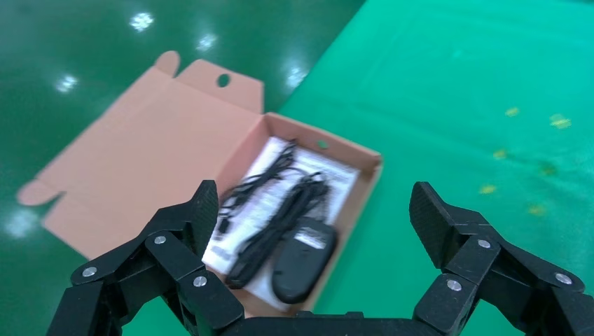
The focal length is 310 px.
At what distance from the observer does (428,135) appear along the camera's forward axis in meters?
0.373

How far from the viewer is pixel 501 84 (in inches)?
15.51

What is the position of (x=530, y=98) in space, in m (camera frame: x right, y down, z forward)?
(0.293, -0.092, 0.380)

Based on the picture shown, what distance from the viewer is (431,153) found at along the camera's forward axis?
361 mm

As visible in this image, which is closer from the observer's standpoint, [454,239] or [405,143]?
[454,239]

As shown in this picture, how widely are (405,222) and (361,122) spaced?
0.457ft

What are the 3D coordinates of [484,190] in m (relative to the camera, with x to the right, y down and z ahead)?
(0.205, 0.020, 0.333)

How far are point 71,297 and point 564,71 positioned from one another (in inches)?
21.21

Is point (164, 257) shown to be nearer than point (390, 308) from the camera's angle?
Yes

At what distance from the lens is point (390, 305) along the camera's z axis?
0.292 m

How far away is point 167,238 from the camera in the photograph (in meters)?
0.104

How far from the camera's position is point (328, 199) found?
0.346 metres

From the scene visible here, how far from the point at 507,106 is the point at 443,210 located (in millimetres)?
338

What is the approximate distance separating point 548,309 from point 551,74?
433 millimetres

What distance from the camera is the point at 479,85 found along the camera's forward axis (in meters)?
0.397

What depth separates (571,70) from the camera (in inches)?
15.40

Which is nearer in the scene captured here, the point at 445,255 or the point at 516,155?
the point at 445,255
